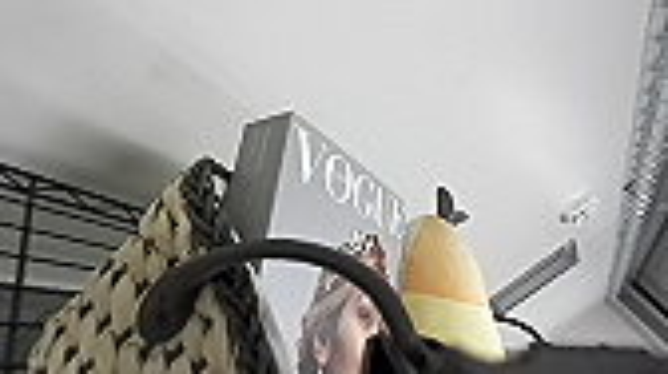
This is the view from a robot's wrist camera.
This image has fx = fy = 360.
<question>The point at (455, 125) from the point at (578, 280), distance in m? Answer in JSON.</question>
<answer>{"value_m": 2.012}</answer>
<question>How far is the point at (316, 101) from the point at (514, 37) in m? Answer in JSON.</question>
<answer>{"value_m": 0.347}</answer>
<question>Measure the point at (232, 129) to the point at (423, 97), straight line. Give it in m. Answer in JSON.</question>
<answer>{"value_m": 0.309}</answer>
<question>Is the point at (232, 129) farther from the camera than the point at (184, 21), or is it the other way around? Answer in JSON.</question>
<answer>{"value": "point at (232, 129)"}</answer>
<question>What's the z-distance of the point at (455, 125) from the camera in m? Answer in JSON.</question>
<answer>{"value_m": 0.661}</answer>
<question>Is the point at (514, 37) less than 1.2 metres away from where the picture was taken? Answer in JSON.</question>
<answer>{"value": true}</answer>
